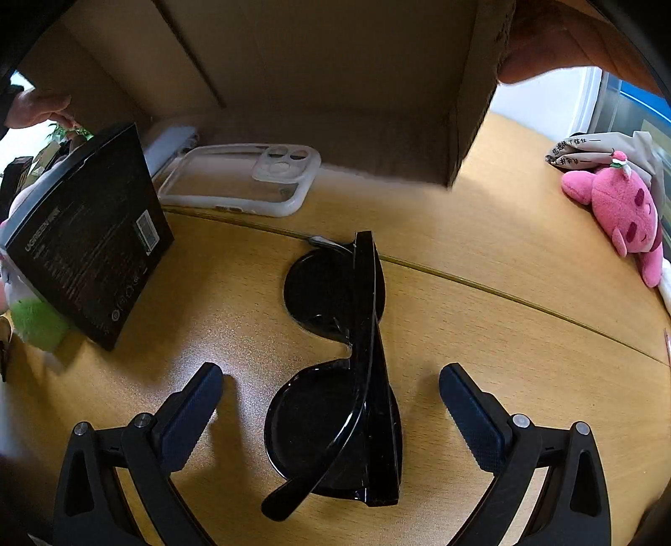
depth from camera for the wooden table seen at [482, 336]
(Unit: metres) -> Maybe 0.12 metres.
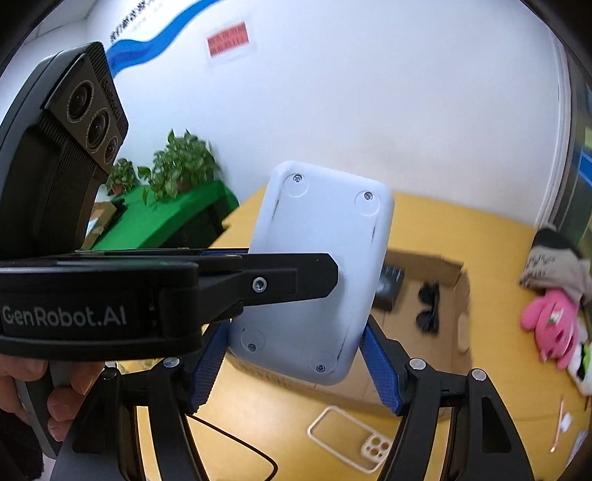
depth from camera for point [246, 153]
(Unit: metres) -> Maybe 1.02 metres.
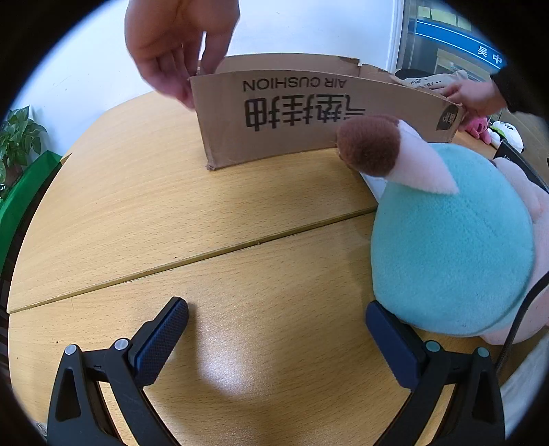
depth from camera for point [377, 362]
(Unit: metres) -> Maybe 0.09 metres.
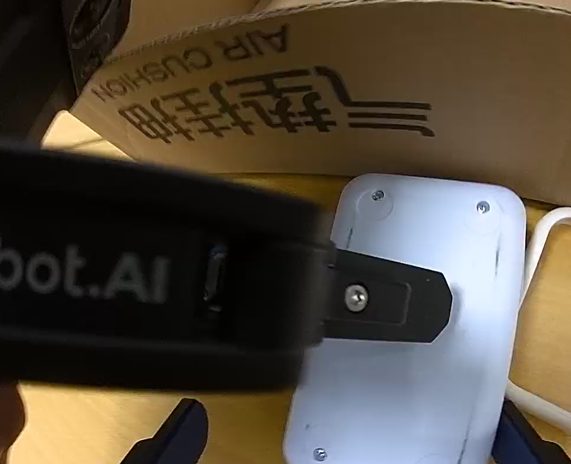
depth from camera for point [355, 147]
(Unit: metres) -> Maybe 0.12 metres.
